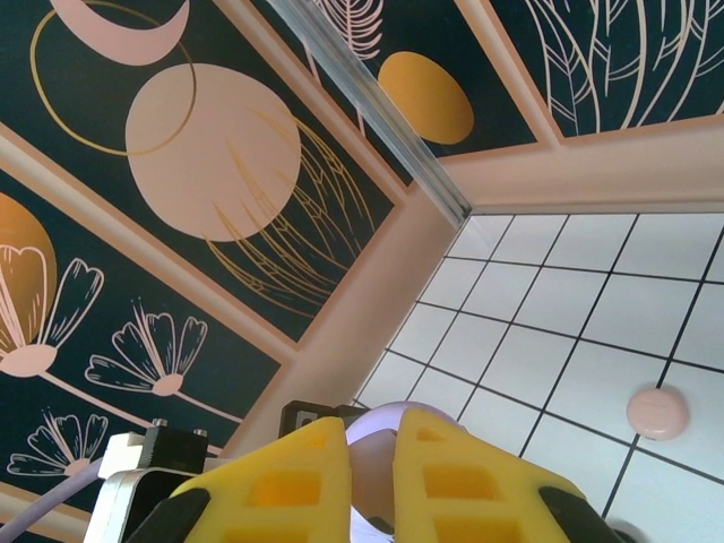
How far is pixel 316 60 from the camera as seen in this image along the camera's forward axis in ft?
2.34

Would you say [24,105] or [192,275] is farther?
[192,275]

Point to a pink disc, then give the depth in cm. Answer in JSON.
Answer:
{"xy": [658, 413], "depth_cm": 41.9}

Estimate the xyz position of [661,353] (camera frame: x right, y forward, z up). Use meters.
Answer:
(0.316, 0.467, -0.082)

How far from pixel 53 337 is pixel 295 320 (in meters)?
0.34

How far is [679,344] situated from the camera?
461 millimetres

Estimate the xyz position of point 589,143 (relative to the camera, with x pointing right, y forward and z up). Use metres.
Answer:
(0.305, 0.593, 0.178)

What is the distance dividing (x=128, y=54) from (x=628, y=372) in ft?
2.34

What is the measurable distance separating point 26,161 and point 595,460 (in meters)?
0.72

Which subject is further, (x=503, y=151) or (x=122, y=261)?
(x=503, y=151)

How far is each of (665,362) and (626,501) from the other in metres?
0.15

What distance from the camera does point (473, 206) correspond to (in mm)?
880

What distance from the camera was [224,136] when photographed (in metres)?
0.65

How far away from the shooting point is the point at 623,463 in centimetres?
42.8

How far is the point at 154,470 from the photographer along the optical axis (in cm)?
14.4

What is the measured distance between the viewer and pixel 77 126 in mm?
551

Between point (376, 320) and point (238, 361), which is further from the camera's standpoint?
point (376, 320)

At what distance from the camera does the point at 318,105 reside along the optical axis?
0.73 m
